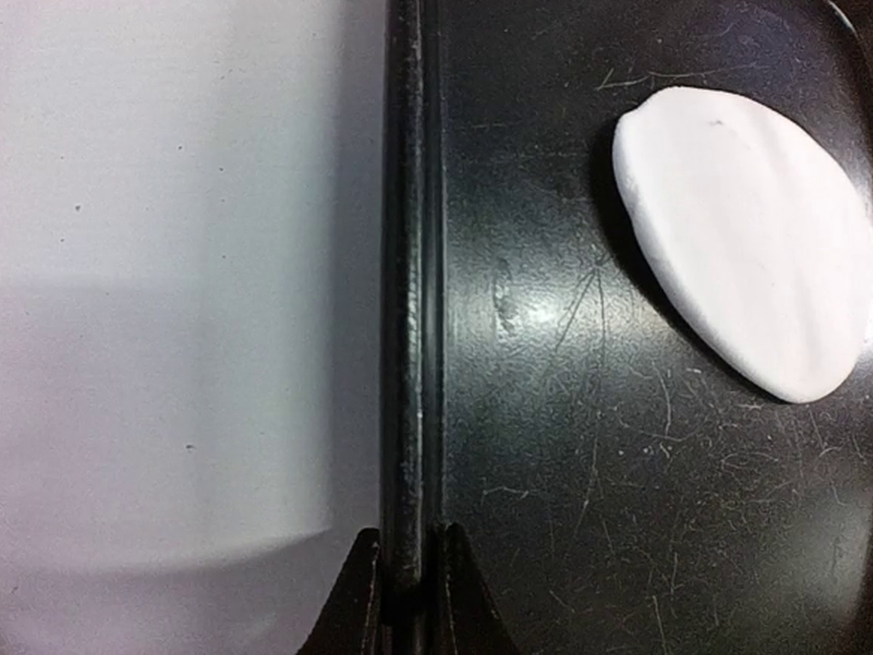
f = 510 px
Left or right: which direction should I push the black tray at <650, 505> to close its gap with the photo's centre line? left
Turned upside down, would this picture show the dough at <753, 231> on the gripper's left? yes
